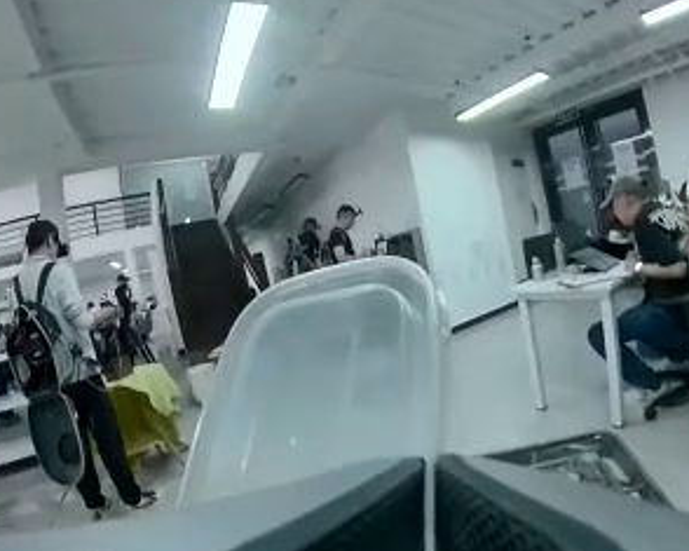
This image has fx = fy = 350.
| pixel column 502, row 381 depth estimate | 227.1 cm |
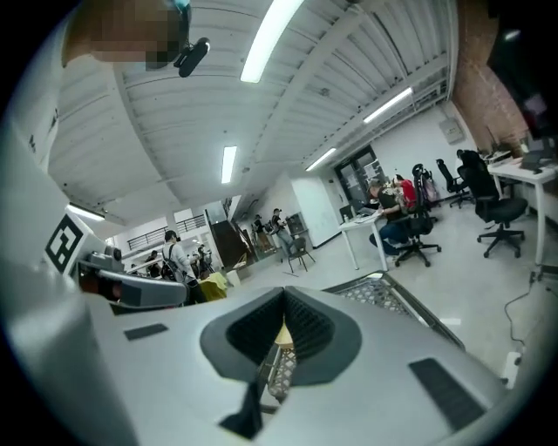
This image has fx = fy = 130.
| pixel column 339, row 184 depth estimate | 500.7 cm |
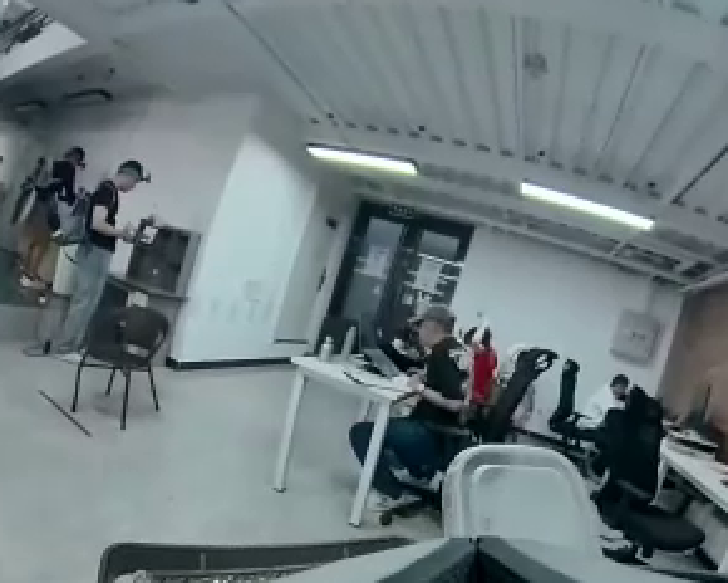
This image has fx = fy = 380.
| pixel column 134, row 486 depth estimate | 163.0 cm |
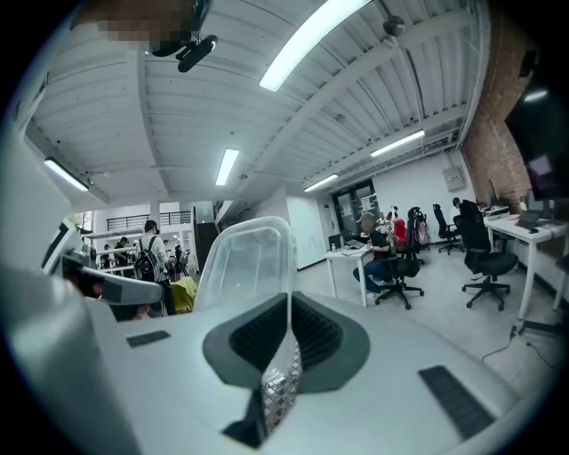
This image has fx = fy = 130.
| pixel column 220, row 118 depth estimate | 142.9 cm |
